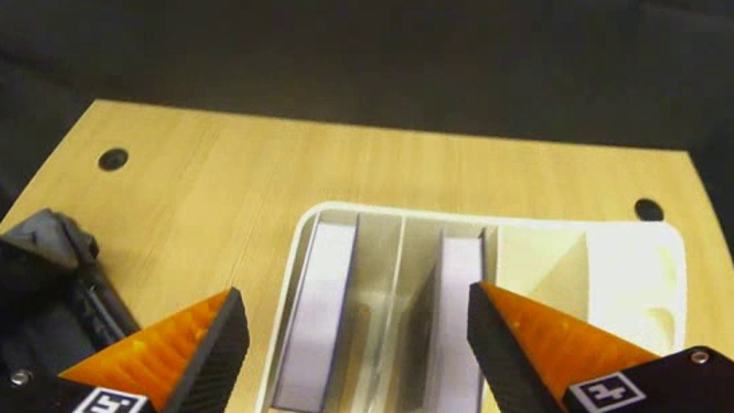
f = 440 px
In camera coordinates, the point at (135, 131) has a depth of 66.2 cm.
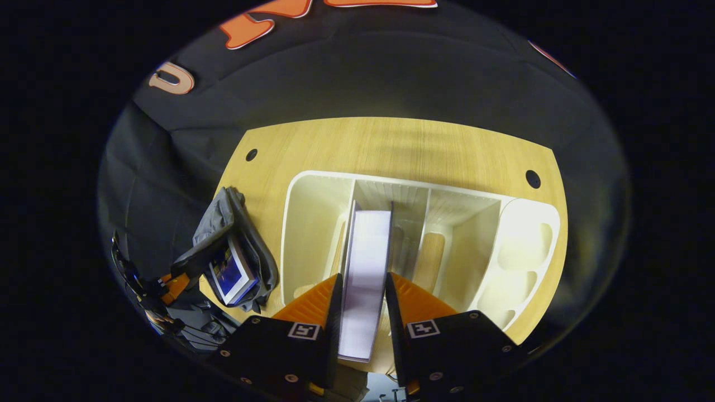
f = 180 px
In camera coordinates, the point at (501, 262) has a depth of 13.5 cm.
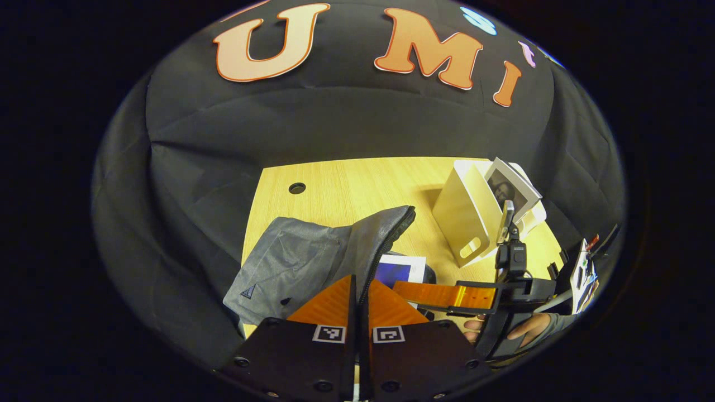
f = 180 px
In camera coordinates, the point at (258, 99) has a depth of 37.3 cm.
